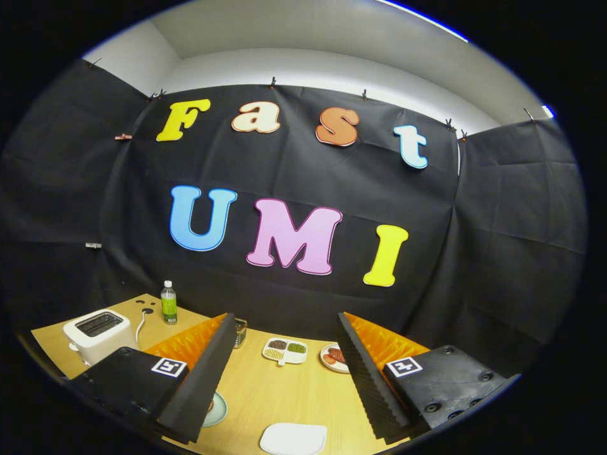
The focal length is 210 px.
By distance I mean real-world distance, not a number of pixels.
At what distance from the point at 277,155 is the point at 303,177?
0.571ft

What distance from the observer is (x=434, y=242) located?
859 millimetres

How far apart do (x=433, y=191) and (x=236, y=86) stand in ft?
4.328

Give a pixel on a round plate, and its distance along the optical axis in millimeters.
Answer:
(333,357), 575 millimeters

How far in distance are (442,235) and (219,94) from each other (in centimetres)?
153.4

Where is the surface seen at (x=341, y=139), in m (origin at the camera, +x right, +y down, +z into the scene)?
(0.186, -0.488, 0.909)

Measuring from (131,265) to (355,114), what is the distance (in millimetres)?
1536

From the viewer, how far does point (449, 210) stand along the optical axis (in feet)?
2.892

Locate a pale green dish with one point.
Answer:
(216, 409)

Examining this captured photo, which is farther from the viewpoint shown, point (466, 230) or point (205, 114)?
point (205, 114)

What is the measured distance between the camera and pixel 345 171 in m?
0.877

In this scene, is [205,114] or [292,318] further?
[205,114]

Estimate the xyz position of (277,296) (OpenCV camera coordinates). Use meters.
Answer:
(-0.103, 0.327, 0.807)

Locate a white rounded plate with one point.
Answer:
(293, 438)

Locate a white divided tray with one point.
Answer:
[285, 351]

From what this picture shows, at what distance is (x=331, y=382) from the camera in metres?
0.448

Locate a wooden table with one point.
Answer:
(266, 392)

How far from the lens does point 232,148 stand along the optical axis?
2.888 feet

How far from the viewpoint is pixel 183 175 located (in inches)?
33.85

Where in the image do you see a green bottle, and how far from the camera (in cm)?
[169,302], 61.9 cm

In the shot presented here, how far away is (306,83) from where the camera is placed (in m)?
1.001

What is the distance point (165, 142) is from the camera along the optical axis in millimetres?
884
